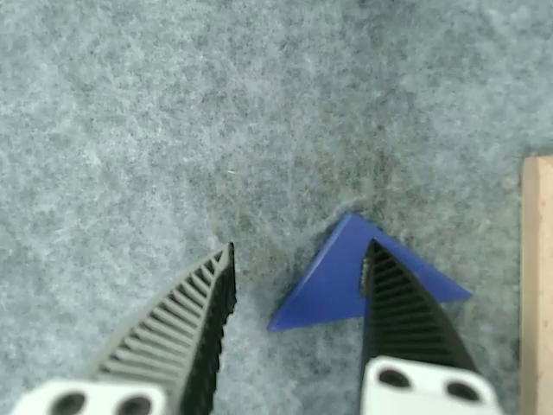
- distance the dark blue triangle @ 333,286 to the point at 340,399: 0.042 meters
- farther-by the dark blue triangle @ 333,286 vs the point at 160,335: 0.038 meters
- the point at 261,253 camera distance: 0.134 meters
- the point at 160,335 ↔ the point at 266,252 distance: 0.053 meters
